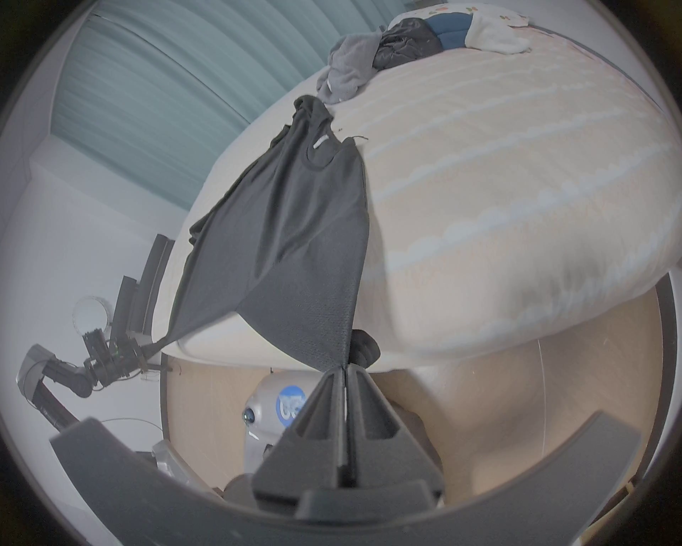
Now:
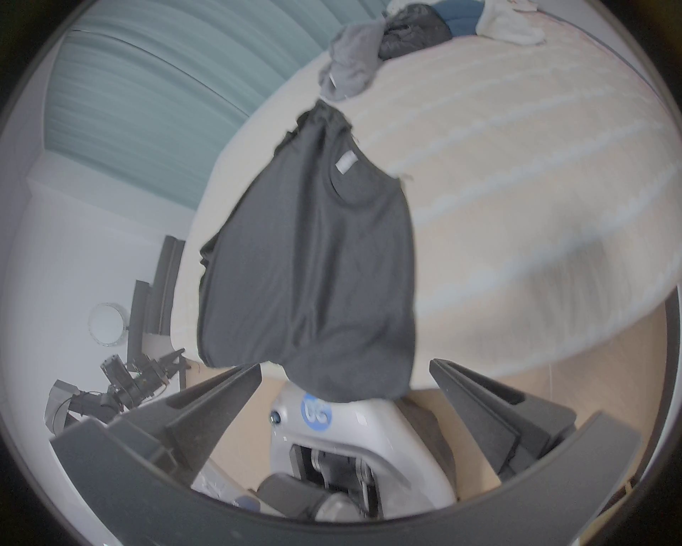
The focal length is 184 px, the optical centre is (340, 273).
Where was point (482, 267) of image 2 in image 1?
[459, 223]
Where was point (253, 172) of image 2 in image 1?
[248, 166]
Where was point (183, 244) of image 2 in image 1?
[172, 243]
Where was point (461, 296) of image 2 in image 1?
[438, 251]
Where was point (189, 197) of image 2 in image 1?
[184, 198]
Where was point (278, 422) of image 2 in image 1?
[252, 421]
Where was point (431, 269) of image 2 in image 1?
[407, 228]
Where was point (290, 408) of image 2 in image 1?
[265, 406]
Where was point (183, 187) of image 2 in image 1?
[180, 186]
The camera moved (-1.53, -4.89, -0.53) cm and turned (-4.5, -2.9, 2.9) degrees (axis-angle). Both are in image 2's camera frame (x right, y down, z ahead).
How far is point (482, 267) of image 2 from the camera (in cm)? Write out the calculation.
In image 1: (459, 223)
Lens distortion: too large to triangulate
Depth ≈ 12.3 cm
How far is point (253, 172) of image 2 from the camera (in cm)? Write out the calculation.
In image 1: (248, 166)
Lens distortion: too large to triangulate
Depth ≈ 45.4 cm
